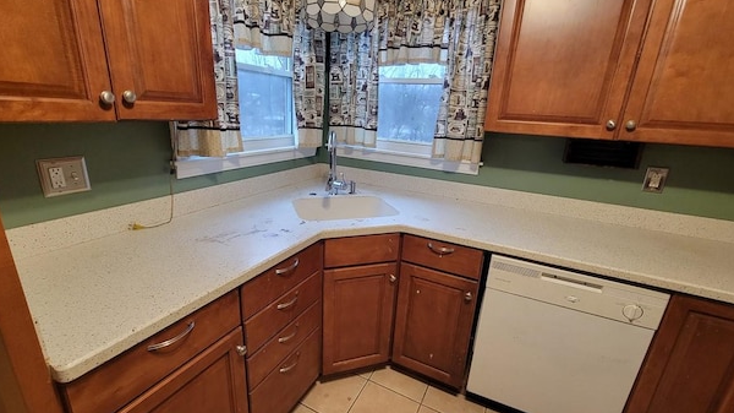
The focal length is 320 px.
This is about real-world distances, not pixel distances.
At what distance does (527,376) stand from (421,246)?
735 millimetres

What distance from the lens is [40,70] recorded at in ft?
2.37

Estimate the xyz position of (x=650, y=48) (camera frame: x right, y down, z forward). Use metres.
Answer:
(1.06, -0.59, 1.20)

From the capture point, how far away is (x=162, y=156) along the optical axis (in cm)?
136

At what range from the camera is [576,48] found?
1315 mm

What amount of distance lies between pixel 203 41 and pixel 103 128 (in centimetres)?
50

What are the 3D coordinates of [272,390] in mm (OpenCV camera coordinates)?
(-385, 743, 1308)

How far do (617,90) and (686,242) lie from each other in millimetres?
794

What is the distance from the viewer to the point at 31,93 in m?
0.72

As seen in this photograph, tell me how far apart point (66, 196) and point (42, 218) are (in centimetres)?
10

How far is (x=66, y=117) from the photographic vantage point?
773 millimetres

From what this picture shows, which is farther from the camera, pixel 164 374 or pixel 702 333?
pixel 702 333

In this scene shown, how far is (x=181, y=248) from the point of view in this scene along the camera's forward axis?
1.16 metres

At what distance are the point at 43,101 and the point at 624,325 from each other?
191 cm

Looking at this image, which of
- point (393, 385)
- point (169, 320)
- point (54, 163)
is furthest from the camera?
point (393, 385)

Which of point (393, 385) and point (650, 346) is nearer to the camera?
point (650, 346)

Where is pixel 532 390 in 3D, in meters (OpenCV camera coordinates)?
(0.74, 0.82, 1.45)

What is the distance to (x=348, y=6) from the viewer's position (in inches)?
56.5

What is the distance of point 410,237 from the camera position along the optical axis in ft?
5.05

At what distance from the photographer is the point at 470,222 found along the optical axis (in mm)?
1578

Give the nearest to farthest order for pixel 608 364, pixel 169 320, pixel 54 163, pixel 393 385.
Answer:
pixel 169 320, pixel 54 163, pixel 608 364, pixel 393 385

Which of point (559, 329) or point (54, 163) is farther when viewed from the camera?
point (559, 329)

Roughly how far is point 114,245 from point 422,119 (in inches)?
65.8
